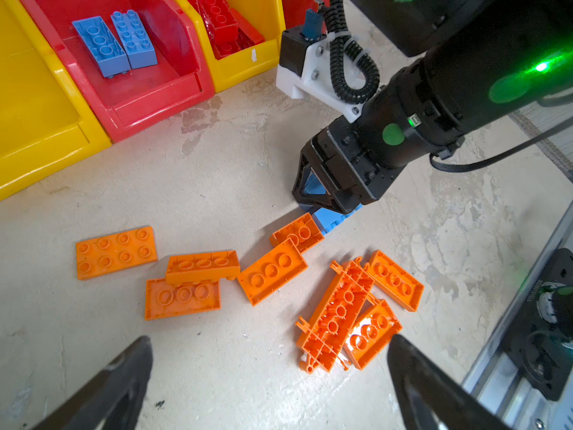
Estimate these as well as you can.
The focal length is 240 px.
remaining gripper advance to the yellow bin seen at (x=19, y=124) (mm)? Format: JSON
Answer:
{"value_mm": 198}
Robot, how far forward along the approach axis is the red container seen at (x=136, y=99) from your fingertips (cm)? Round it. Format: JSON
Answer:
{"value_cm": 20}
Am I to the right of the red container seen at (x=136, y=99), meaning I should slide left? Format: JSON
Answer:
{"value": true}
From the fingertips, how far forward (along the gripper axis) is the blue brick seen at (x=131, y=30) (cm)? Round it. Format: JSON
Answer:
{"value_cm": 29}
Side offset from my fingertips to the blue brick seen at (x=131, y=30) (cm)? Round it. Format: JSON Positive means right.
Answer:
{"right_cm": -16}
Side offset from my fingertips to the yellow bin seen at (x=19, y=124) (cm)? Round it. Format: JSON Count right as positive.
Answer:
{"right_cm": -25}
